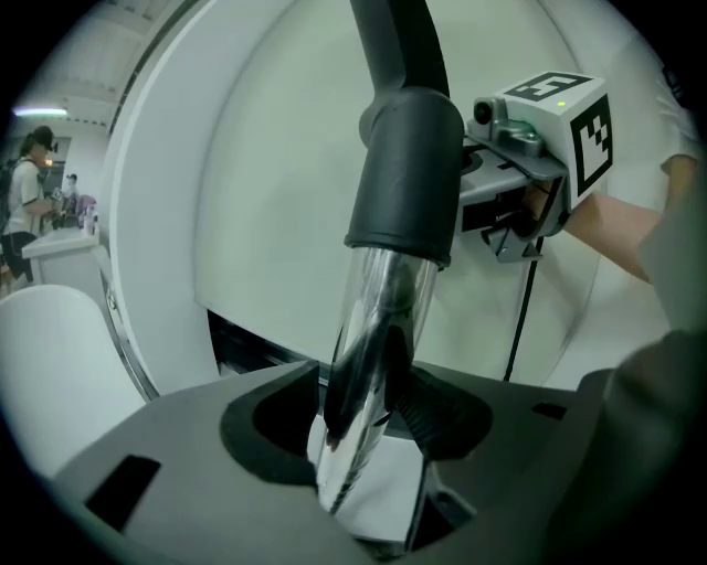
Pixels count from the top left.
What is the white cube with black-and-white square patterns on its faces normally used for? It is normally used as a visual marker so a camera can track position and orientation.
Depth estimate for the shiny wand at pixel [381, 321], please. About 63 mm.
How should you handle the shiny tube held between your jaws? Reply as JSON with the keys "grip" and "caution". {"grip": "firm but gentle", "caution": "avoid scratching or denting the shiny surface"}
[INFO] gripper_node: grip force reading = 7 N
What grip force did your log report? 7 N
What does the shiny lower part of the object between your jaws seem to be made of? Polished, chrome-like metal
